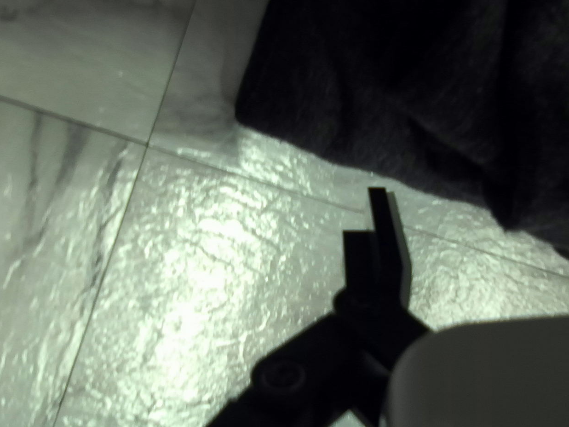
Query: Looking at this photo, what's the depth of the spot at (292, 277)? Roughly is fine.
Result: 21 centimeters.
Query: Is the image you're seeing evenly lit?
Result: No, there's bright glare in some places while other areas are very dark.
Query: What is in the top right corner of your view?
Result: It's a dark, rumpled piece of cloth.
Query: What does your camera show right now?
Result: A black gripper points over a shiny, pale marble-look tiled surface, with a dark cloth lying at the upper right.
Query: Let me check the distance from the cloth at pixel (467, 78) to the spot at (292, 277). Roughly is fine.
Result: 11 centimeters.
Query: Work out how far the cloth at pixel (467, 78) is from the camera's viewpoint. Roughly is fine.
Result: 15 centimeters.
